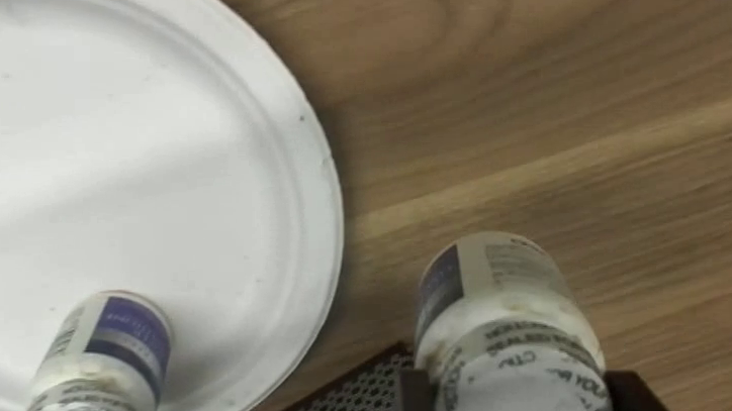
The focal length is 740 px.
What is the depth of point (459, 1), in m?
0.283
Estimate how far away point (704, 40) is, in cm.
30.0
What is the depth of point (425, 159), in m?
0.310
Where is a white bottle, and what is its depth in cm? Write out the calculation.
Pixel: (100, 376)
Opposite edges: (36, 376), (156, 406)
Apparent size = sqrt((156 - 36)^2 + (406 - 376)^2) = 124 px
Actual size: about 4.3 cm
Depth = focal length * actual size / apparent size = 740 * 4.3 / 124 = 25.7 cm
